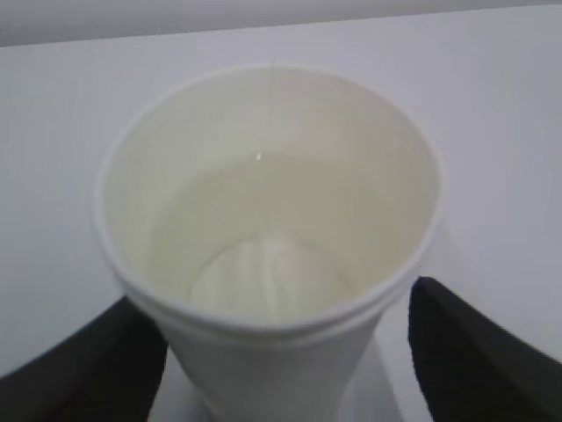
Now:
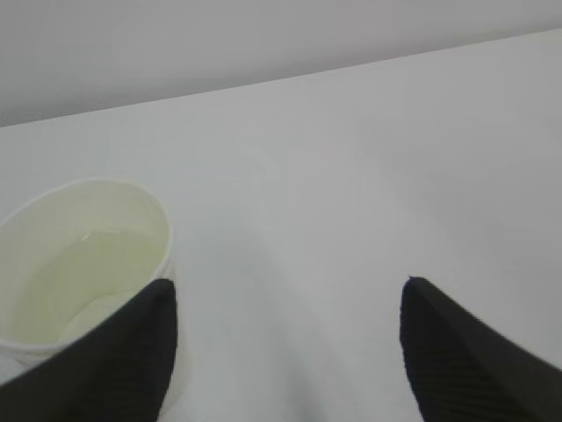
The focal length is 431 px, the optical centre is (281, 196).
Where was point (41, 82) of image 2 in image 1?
out of view
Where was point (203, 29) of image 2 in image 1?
out of view
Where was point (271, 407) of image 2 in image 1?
out of view
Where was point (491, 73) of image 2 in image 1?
out of view
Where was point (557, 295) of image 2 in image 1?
out of view
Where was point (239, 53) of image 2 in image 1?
out of view
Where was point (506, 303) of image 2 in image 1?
out of view
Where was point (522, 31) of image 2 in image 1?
out of view
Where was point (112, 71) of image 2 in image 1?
out of view
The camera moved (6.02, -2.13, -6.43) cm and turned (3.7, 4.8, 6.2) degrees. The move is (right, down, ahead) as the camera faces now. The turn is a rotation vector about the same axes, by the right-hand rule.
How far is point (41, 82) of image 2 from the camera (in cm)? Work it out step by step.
In image 1: out of view, so can't triangulate
Estimated depth ≈ 38.8 cm
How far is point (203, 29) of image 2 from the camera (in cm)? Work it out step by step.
In image 1: out of view, so can't triangulate
Estimated depth ≈ 40.5 cm
